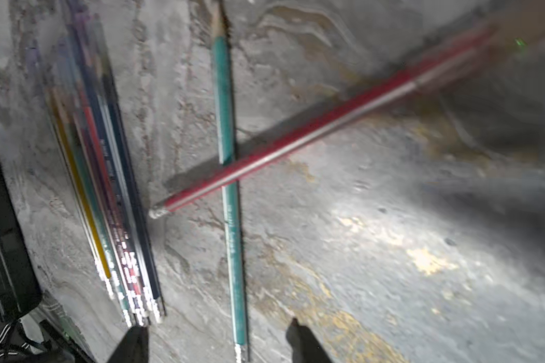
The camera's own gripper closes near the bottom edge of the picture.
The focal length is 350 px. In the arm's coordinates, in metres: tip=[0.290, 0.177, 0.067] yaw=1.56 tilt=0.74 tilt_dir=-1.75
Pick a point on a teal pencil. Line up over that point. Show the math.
Teal pencil: at (220, 54)
Where the gripper would land: (332, 244)
Gap right in the image ≈ -0.057 m
Gap up in the image ≈ 0.065 m
Image right, in the arm's axes = (cos(yaw), sin(yaw)) = (cos(1.56), sin(1.56)) = (0.011, 1.000)
Image up, in the arm's axes = (-sin(yaw), cos(yaw)) = (-1.000, 0.011)
Move = gap right × image right + gap up × image up = -0.057 × (0.011, 1.000) + 0.065 × (-1.000, 0.011) = (-0.066, -0.056) m
Goal = tip + move = (0.290, 0.177) + (-0.066, -0.056) = (0.224, 0.121) m
Distance to move = √((-0.066)² + (-0.056)²) = 0.087 m
Already lined up (within 0.02 m)? 0.087 ≥ 0.02, so no
